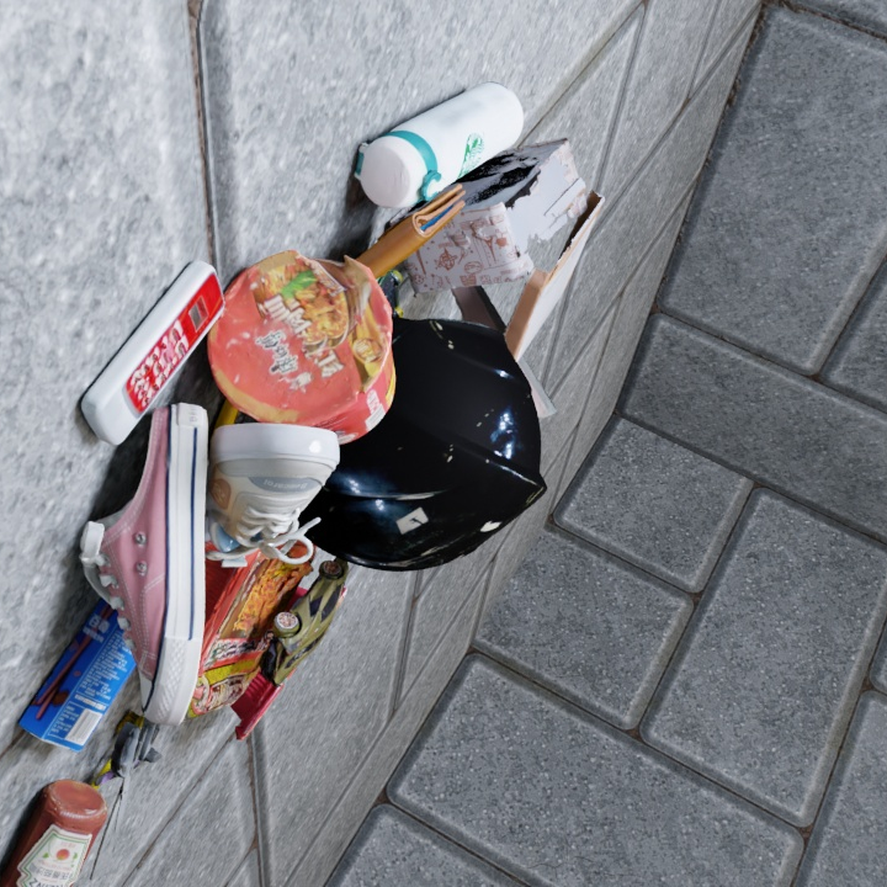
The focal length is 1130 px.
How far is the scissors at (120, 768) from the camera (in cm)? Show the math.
Opposite edges: (158, 726), (87, 880)
Physical span across the line of sight ≈ 15.5 cm
Apparent span = sqrt((158 - 87)^2 + (880 - 726)^2) = 170 px
Depth = focal length * physical span / apparent span = 1130 * 15.5 / 170 = 103.0 cm
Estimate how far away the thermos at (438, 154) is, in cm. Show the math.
Opposite edges: (362, 190), (520, 103)
Physical span across the line of sight ≈ 16.0 cm
Apparent span = sqrt((520 - 362)^2 + (190 - 103)^2) = 180 px
Depth = focal length * physical span / apparent span = 1130 * 16.0 / 180 = 100.4 cm
